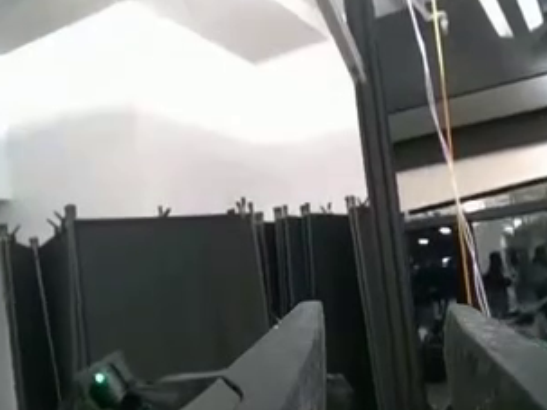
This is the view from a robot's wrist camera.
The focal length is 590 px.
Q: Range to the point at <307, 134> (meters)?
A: Approximately 3.502 meters
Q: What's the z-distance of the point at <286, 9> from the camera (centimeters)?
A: Approximately 344.6 centimeters
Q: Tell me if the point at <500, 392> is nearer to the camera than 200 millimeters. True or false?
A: True
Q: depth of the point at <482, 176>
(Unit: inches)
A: Approximately 142.8 inches
